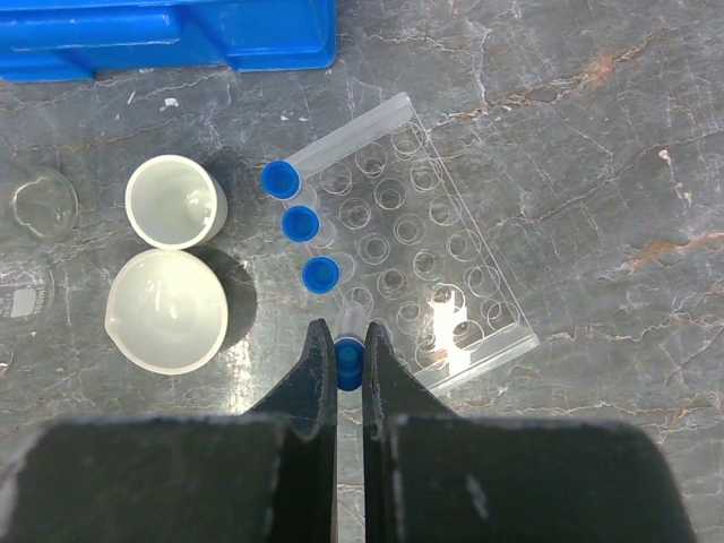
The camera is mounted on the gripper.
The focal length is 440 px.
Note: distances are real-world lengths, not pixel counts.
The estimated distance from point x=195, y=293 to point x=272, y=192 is 3.9 inches.
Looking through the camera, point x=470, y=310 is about 9.4 inches away.
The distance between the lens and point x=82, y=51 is 8.4 inches.
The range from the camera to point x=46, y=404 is 10.1 inches.
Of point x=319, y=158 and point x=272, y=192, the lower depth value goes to point x=272, y=192.
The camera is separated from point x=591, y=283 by 9.2 inches.
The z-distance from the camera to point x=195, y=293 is 9.0 inches.
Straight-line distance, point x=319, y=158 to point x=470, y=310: 4.6 inches.
